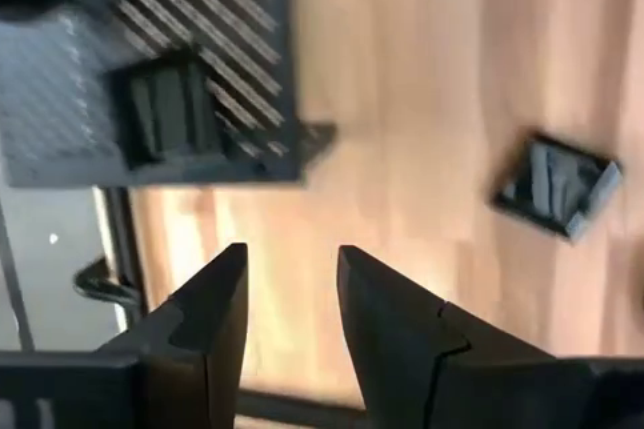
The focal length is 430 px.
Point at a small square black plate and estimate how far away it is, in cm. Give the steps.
Location: (564, 180)
Endpoints: (541, 226), (574, 147)
Size in the image = sqrt((574 - 541)^2 + (226 - 147)^2) = 86 px
Real size: about 5.9 cm
Depth = focal length * real size / size in the image = 430 * 5.9 / 86 = 29.5 cm
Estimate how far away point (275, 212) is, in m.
0.393
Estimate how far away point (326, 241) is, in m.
0.383
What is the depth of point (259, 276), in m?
0.415
